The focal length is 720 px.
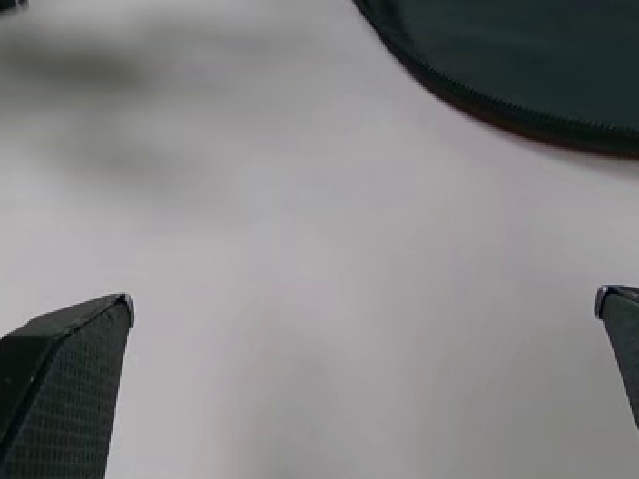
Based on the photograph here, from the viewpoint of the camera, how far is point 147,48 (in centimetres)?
27.7

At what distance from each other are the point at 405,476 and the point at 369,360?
3.1cm

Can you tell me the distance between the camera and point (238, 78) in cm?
26.0

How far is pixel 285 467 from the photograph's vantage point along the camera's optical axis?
164 millimetres

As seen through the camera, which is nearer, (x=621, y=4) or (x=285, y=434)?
(x=285, y=434)

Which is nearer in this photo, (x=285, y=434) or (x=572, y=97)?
(x=285, y=434)

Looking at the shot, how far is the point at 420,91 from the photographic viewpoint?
246 mm

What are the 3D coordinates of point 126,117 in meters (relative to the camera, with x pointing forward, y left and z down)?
(0.253, 0.069, -0.044)

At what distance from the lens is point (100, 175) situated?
23.5 centimetres

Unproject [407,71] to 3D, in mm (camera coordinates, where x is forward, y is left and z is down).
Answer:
(256, -31, -59)

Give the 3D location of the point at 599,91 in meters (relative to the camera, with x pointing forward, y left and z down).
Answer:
(0.235, -0.090, -0.048)

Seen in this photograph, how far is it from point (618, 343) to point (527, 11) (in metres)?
0.20

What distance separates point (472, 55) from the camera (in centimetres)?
25.3

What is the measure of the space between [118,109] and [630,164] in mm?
171

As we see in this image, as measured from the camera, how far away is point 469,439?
0.17m

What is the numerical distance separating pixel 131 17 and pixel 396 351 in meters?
0.19

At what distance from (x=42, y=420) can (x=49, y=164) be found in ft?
0.62

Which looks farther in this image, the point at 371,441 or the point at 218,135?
the point at 218,135

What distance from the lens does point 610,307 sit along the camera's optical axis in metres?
0.10

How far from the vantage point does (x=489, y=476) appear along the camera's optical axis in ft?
0.52

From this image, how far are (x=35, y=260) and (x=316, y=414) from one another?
102 mm
